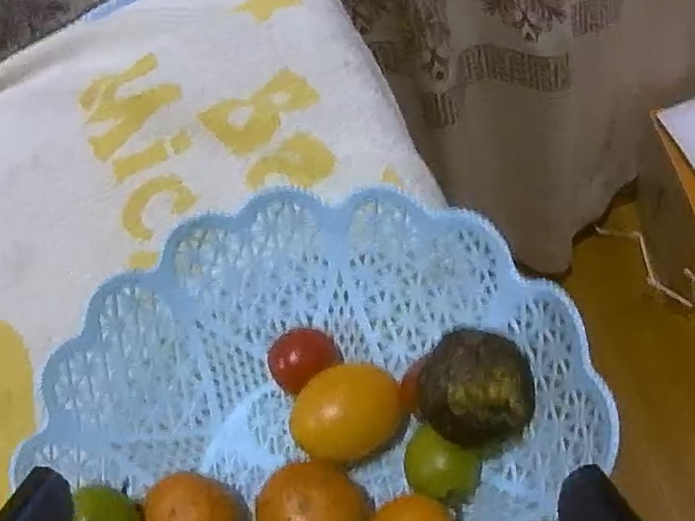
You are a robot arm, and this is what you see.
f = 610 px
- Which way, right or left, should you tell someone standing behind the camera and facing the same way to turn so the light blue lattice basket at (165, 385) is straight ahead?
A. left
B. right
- A.
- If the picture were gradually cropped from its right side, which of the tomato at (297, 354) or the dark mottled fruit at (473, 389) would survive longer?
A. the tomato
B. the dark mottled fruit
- A.
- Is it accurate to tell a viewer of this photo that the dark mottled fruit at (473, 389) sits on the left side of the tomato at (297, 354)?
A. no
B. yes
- A.
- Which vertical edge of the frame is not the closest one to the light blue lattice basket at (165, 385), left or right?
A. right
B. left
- A.
